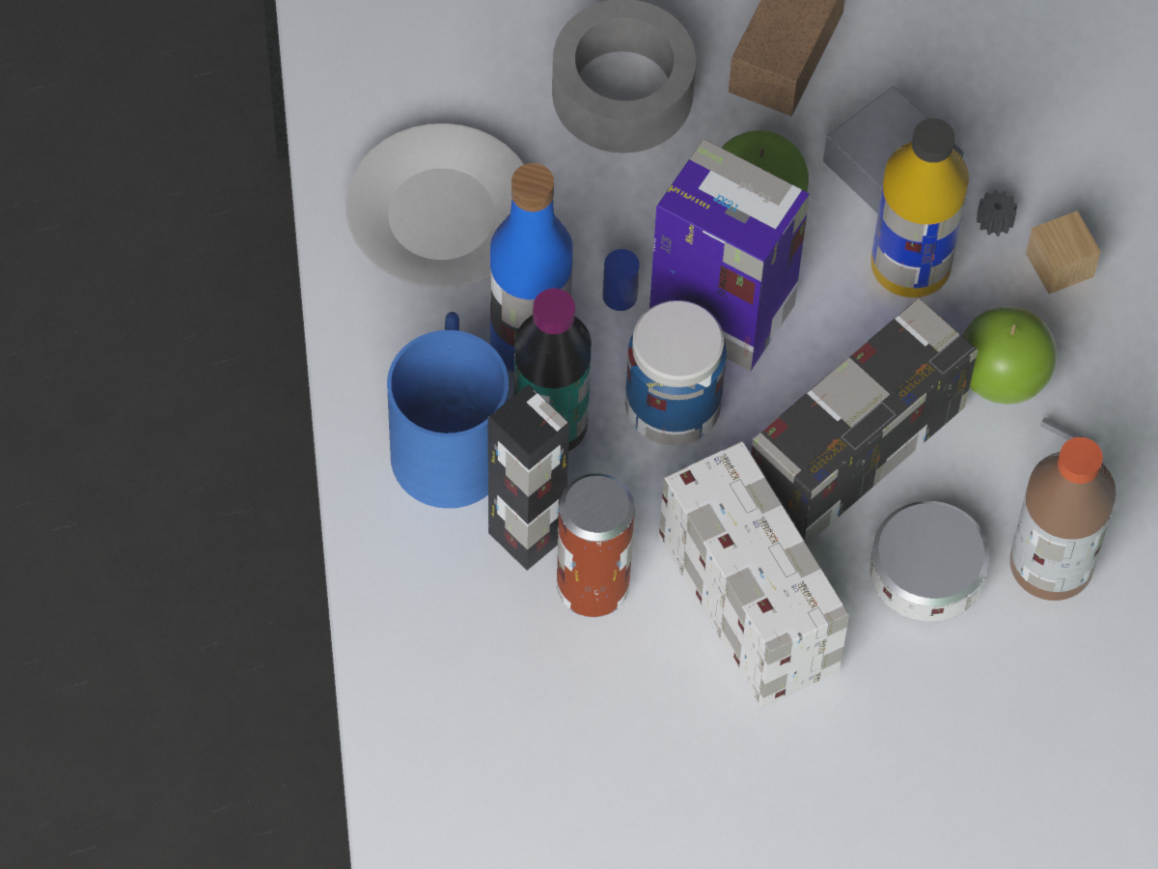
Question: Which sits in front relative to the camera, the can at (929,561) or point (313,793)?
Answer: The can at (929,561)

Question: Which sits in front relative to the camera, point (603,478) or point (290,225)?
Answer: Point (603,478)

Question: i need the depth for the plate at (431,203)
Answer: 315 cm

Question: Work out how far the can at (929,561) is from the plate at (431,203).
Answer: 48 cm

